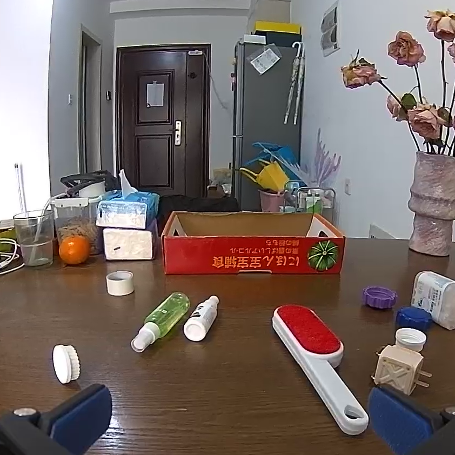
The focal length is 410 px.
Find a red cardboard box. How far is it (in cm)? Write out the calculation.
Location: (199, 243)
Edge pixels: (162, 243), (345, 243)
Size in the image = 345 - 162 = 183 px
True size ≈ 32.4 cm
Depth = focal length * true size / size in the image = 410 * 32.4 / 183 = 72.6 cm
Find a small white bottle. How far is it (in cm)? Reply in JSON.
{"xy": [196, 328], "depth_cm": 48.8}
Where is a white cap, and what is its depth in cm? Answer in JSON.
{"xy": [67, 367], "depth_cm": 38.2}
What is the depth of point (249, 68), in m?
2.980
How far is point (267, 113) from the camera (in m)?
3.138
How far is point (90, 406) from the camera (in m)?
0.120
